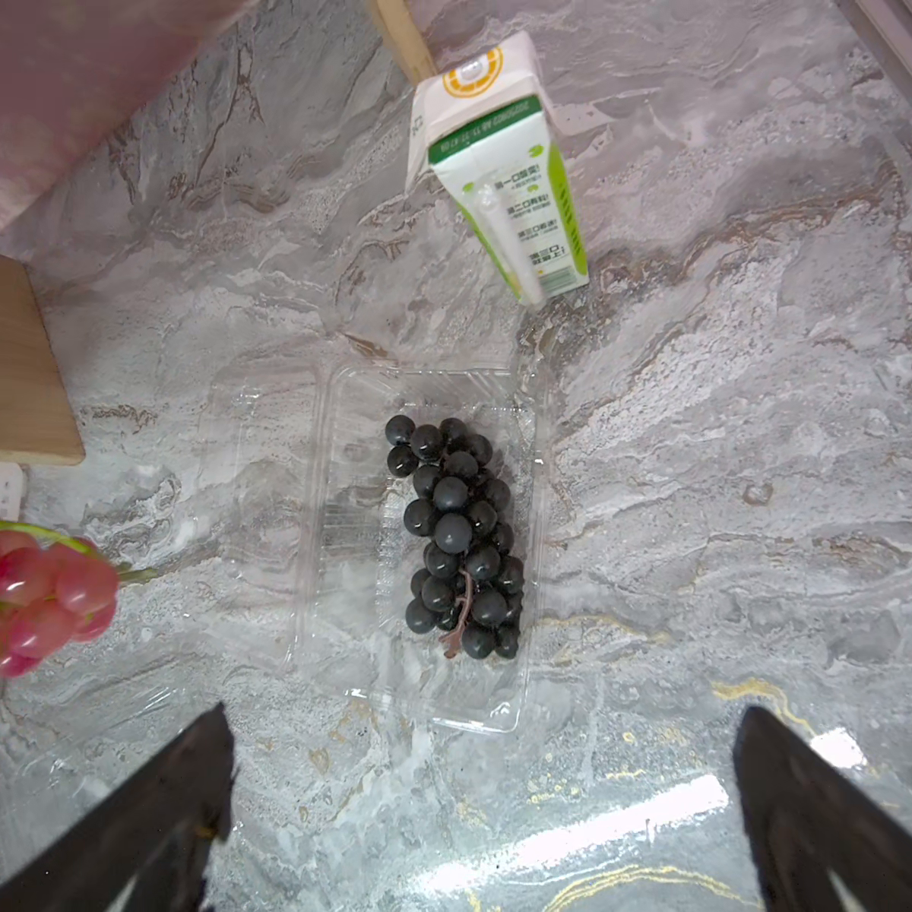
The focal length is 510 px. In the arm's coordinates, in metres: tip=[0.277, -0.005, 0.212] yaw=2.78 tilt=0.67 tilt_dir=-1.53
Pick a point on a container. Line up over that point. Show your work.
Container: at (353, 425)
Where the gripper would land: (586, 599)
Error right in the image ≈ -0.153 m
Error up in the image ≈ 0.100 m
Image right, in the arm's axes = (cos(yaw), sin(yaw)) = (cos(2.78), sin(2.78)) = (-0.935, 0.354)
Image up, in the arm's axes = (-sin(yaw), cos(yaw)) = (-0.354, -0.935)
Move = error right * image right + error up * image up = -0.153 * (-0.935, 0.354) + 0.100 * (-0.354, -0.935) = (0.108, -0.148) m
Goal = tip + move = (0.277, -0.005) + (0.108, -0.148) = (0.385, -0.153) m
Distance to move = sqrt(0.108^2 + (-0.148)^2) = 0.183 m
Lined up before moving (within 0.02 m)? 0.183 >= 0.02, so no
